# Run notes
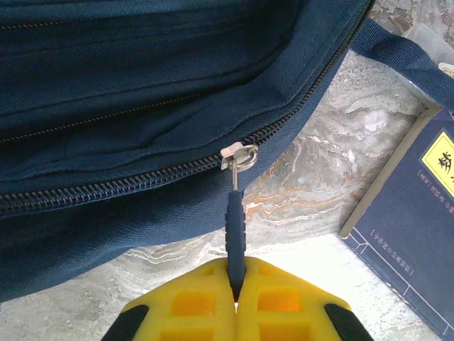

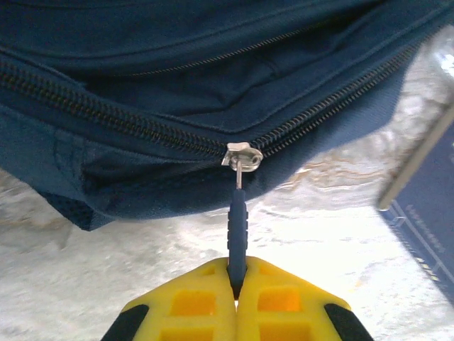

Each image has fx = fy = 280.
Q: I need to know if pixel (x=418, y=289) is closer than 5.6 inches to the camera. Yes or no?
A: No
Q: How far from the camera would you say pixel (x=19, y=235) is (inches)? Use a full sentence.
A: Judging by eye, pixel (x=19, y=235) is 5.3 inches from the camera.
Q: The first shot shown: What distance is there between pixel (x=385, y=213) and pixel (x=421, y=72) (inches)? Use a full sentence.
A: A straight line from pixel (x=385, y=213) to pixel (x=421, y=72) would be 4.2 inches long.
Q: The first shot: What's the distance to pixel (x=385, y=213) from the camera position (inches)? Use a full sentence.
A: Seen from the camera, pixel (x=385, y=213) lies at a depth of 7.9 inches.
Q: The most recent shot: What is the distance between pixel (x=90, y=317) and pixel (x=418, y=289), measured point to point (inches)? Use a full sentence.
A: In the real scene, pixel (x=90, y=317) and pixel (x=418, y=289) are separated by 9.2 inches, point to point.
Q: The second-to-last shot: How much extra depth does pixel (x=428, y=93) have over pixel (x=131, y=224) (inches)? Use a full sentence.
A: Along the optical axis, pixel (x=428, y=93) lies beyond pixel (x=131, y=224) by 3.0 inches.
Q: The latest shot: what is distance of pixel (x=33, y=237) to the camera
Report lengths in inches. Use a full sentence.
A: The distance from the camera to pixel (x=33, y=237) is 5.3 inches.
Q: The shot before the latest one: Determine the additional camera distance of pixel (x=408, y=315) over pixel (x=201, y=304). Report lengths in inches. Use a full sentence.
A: Subtracting the depth of pixel (x=201, y=304) from that of pixel (x=408, y=315) gives 5.6 inches.
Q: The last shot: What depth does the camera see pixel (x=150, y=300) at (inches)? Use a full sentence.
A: The depth of pixel (x=150, y=300) is 2.6 inches.
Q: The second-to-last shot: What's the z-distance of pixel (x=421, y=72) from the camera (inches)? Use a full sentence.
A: The distance between the lens and pixel (x=421, y=72) is 7.9 inches.
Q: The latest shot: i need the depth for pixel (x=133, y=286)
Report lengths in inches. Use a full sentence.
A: Pixel (x=133, y=286) sits 5.9 inches from the camera.
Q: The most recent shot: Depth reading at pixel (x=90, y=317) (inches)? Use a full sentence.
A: Pixel (x=90, y=317) appears at a camera distance of 5.5 inches.
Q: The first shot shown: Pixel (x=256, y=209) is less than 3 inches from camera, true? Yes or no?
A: No
